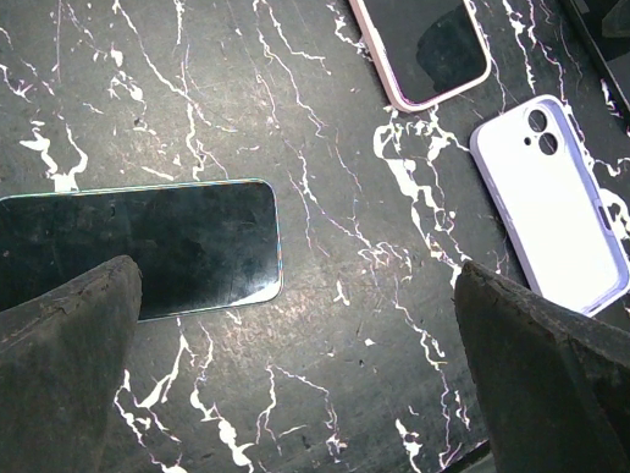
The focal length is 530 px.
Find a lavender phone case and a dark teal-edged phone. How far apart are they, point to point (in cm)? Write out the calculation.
Lavender phone case: at (551, 202), depth: about 36.3 cm
Dark teal-edged phone: at (134, 243), depth: about 27.6 cm
Offset across the image: about 26.0 cm
Depth offset = 36.3 - 27.6 = 8.7 cm
Straight-line distance = sqrt(offset across the image^2 + depth offset^2) = sqrt(26.0^2 + 8.7^2) = 27.4 cm
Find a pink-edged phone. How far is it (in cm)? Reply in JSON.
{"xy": [403, 1], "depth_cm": 32.6}
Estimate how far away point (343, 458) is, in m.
0.313
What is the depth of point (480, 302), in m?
0.129
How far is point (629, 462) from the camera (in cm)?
7.1
